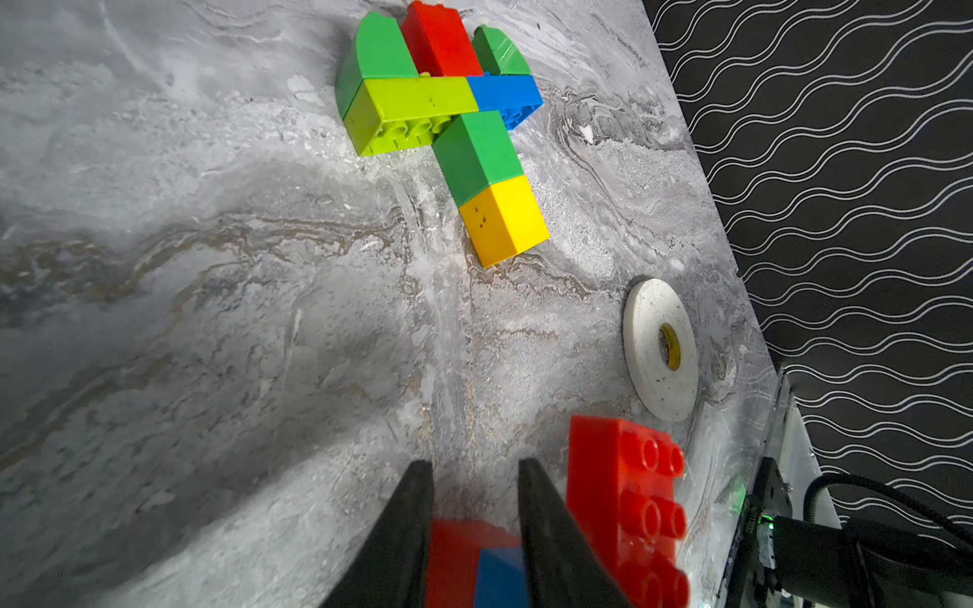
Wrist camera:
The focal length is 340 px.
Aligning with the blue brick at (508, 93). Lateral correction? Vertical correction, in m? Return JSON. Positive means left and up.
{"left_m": -0.018, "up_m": 0.093}

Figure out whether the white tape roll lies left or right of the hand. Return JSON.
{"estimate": "right"}

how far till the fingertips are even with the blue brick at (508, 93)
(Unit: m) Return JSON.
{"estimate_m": 0.175}

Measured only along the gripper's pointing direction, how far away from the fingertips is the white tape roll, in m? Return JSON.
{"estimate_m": 0.196}

